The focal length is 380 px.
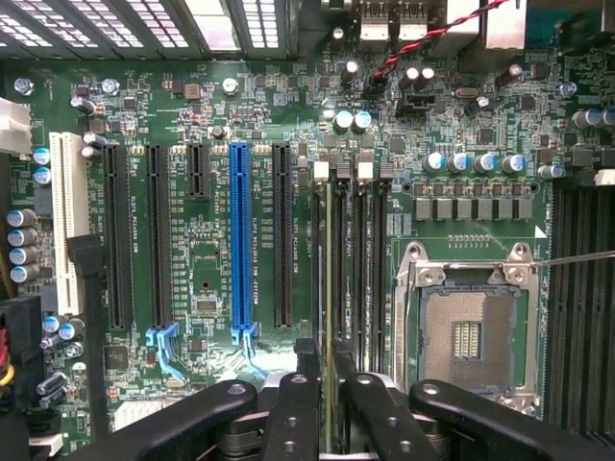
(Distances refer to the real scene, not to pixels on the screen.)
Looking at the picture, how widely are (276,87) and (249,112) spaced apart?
1.8 cm

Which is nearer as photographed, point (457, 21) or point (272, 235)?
point (457, 21)

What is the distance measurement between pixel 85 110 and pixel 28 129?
0.097ft

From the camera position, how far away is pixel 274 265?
0.187m

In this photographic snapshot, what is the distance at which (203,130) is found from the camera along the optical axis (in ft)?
0.614

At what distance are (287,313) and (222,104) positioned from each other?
4.26 inches

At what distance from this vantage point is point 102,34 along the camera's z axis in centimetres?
15.7

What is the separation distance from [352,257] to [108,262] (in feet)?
0.393

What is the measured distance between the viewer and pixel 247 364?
18.2 cm

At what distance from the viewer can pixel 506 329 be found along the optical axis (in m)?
0.197

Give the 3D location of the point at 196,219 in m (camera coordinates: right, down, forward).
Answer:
(-0.055, -0.008, 0.190)

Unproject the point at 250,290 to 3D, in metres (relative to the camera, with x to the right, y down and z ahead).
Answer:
(-0.028, 0.027, 0.187)

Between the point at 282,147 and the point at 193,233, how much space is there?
62 mm

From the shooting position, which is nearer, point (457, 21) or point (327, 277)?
point (457, 21)

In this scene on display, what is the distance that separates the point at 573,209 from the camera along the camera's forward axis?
19.3 cm

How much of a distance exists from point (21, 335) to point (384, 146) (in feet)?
0.642

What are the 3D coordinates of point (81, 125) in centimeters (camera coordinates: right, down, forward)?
(-11.1, -5.4, 18.4)

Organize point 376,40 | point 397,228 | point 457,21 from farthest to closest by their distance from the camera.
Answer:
1. point 397,228
2. point 376,40
3. point 457,21

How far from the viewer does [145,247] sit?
7.48 inches

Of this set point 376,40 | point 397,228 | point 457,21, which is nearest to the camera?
point 457,21

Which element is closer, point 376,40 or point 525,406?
point 376,40

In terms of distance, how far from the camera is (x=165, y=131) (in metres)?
0.186

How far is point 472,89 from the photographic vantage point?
0.616 feet
